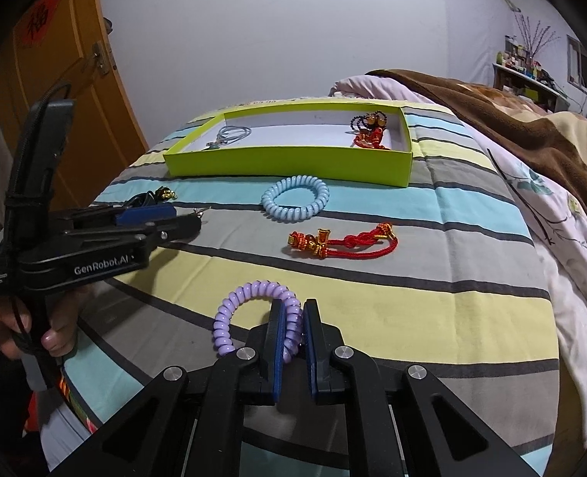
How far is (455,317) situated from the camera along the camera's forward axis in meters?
0.105

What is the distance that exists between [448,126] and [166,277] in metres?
0.401

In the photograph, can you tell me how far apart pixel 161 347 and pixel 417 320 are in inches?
5.94

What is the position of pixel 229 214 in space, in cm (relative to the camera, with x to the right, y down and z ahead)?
(-5.4, -2.1, 19.8)

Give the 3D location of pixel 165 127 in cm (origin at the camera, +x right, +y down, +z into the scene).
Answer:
(-76.4, -67.6, 116.0)

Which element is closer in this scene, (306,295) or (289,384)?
(289,384)

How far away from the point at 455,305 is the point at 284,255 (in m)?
0.114

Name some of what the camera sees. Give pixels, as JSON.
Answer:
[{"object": "purple spiral hair tie", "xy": [231, 304]}, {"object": "orange wooden door", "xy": [74, 85]}]

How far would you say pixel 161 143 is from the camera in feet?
1.378

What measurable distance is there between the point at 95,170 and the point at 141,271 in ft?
4.015

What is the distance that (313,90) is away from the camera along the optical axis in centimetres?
120.7

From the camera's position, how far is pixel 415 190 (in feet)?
0.602

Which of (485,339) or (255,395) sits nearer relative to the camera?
(255,395)

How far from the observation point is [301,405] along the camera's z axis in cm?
9.0

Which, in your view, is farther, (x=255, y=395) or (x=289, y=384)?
(x=289, y=384)

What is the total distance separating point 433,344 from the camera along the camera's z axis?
0.099m

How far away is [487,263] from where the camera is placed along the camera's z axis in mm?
121

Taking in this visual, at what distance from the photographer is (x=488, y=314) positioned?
3.89 inches
